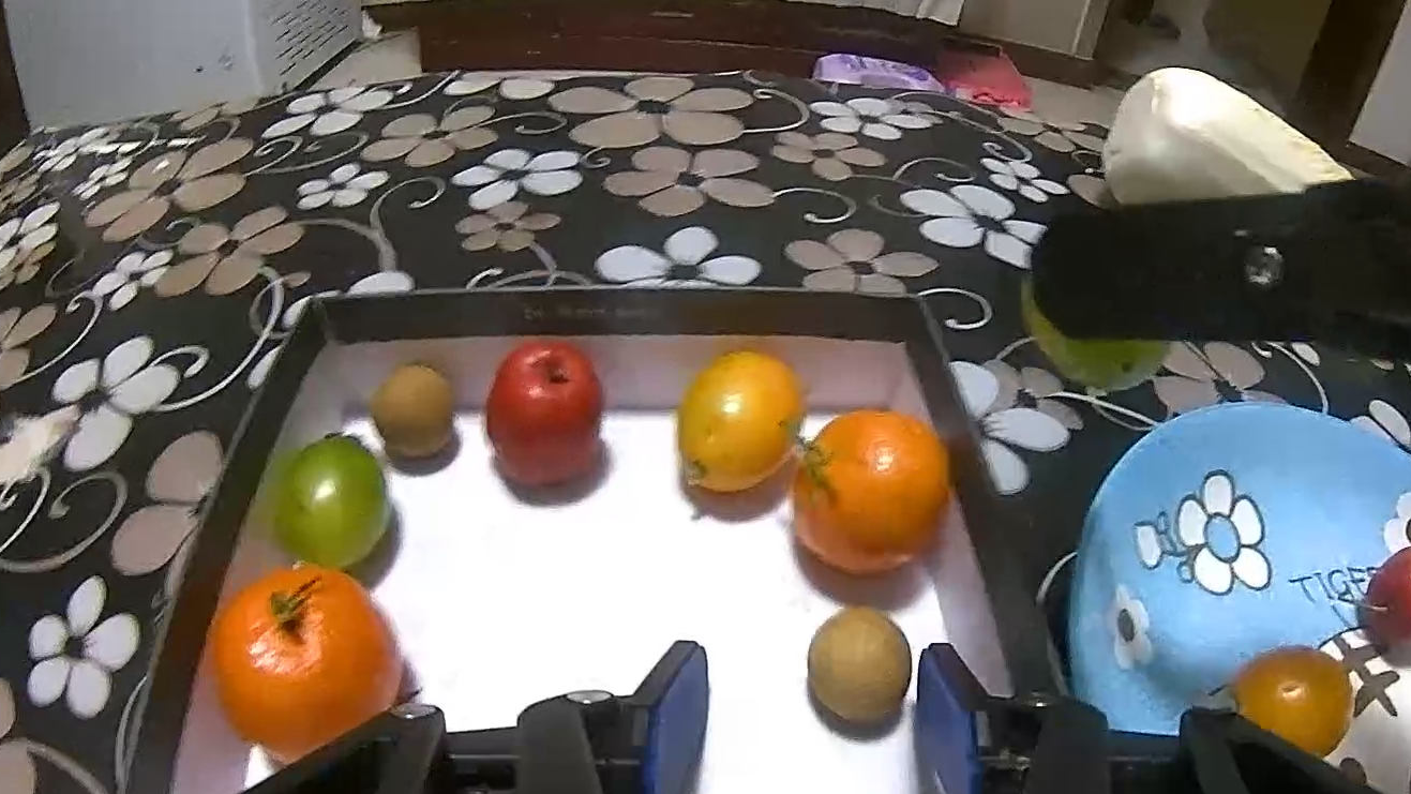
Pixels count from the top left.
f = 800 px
### When passing the small brown fruit @ 859,656 over to the red fruit @ 544,394, does the object travel leftward in the photo? Answer in JSON.
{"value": "yes"}

### If a detector's box for the small brown fruit @ 859,656 landed squarely on the red fruit @ 544,394, is the box displaced to the left or right of where it belongs? Answer in JSON.
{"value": "left"}

